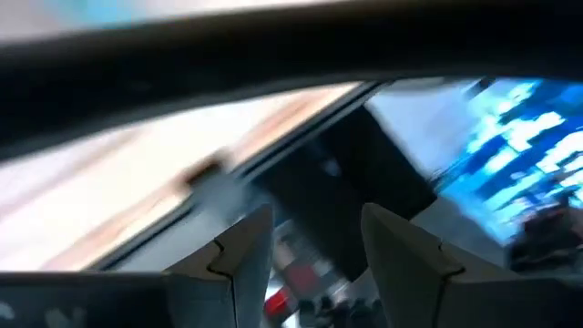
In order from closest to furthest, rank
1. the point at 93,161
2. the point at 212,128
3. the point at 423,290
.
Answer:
the point at 423,290 → the point at 93,161 → the point at 212,128

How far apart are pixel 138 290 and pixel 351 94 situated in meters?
0.15

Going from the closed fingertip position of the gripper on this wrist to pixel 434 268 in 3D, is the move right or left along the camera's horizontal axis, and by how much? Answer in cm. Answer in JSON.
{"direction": "right", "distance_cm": 2.0}

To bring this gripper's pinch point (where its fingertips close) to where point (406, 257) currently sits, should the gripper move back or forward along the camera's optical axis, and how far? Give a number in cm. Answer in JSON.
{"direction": "back", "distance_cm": 3.7}

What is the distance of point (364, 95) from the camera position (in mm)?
177

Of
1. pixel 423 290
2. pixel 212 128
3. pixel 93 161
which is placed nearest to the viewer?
pixel 423 290

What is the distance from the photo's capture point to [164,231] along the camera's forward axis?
163 millimetres

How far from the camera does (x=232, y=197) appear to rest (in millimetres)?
164

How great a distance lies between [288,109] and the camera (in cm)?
14.4

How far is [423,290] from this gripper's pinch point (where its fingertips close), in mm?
48

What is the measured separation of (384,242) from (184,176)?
9.4cm

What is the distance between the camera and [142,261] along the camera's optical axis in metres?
0.17

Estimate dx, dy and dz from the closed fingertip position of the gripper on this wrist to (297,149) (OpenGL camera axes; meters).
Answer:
(-0.008, 0.029, -0.070)

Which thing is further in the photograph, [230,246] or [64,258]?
[64,258]

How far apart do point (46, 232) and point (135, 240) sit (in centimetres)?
4.4

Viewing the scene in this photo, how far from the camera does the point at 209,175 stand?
142 mm

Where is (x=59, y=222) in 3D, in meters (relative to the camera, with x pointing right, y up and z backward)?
(-0.091, -0.022, -0.113)

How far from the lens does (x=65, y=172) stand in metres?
0.10

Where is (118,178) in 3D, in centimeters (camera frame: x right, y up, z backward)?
(-6.8, -0.4, -11.4)

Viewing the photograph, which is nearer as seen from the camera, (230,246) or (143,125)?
(230,246)

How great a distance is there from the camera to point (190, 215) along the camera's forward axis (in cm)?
16.4

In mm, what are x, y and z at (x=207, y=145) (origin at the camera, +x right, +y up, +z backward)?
(-38, 10, -129)

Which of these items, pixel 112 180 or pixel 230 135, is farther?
pixel 230 135

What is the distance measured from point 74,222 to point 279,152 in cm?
10.1

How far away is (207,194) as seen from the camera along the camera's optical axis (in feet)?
0.49

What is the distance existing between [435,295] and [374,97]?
0.472ft
